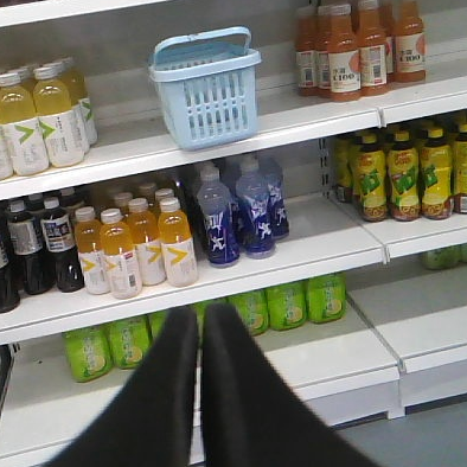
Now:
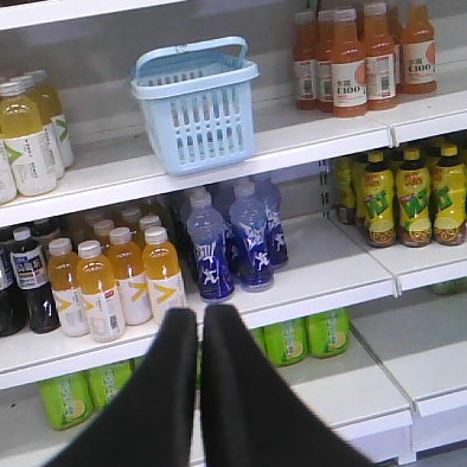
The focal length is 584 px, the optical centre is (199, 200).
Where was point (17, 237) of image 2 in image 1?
[47, 206]
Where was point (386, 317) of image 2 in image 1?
[381, 288]
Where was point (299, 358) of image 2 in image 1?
[298, 323]
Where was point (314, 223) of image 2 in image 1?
[315, 201]
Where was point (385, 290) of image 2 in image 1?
[376, 257]
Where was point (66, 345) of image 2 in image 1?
[90, 301]
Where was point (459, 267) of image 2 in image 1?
[444, 237]
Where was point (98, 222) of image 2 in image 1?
[119, 194]
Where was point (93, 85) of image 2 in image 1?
[114, 73]
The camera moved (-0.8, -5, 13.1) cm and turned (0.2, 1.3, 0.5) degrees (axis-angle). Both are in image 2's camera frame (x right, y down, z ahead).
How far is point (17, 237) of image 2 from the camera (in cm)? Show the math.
Same point in image 1: (47, 206)
Lens distortion: small
Without the rotation = (47, 206) rotated by (-0.2, -1.3, -0.5) degrees = (33, 209)
Parallax in y = 209 - 237 = -28 px
Pixels from centre = 209 - 200 = 9 px
Depth = (focal length × move down - pixels from centre × move ahead) / parallax = (584 × (-5) - 9 × 13.1) / (-28) = (-2920 - 117.9) / (-28) = -3037.9 / (-28) = 108.5 cm
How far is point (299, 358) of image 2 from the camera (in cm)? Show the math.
Same point in image 1: (298, 323)
Lens distortion: small
Without the rotation = (298, 323) rotated by (-0.2, -1.3, -0.5) degrees = (286, 324)
Parallax in y = 324 - 358 = -34 px
Pixels from centre = 324 - 200 = 124 px
Depth = (focal length × move down - pixels from centre × move ahead) / parallax = (584 × (-5) - 124 × 13.1) / (-34) = (-2920 - 1624.4) / (-34) = -4544.4 / (-34) = 133.7 cm
